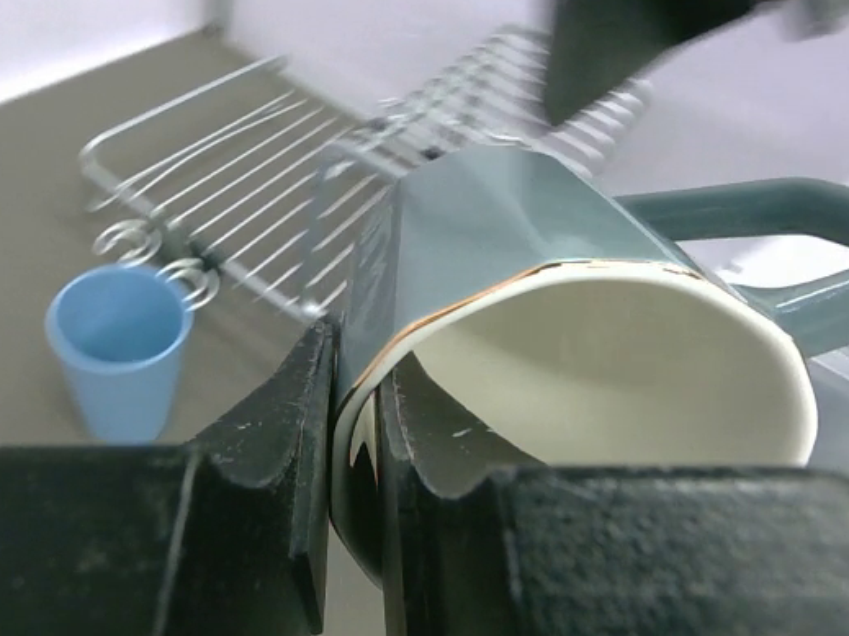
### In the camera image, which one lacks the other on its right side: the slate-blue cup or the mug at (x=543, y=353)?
the mug

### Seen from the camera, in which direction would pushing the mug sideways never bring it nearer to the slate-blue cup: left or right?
right

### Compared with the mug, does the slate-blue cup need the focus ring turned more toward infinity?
yes

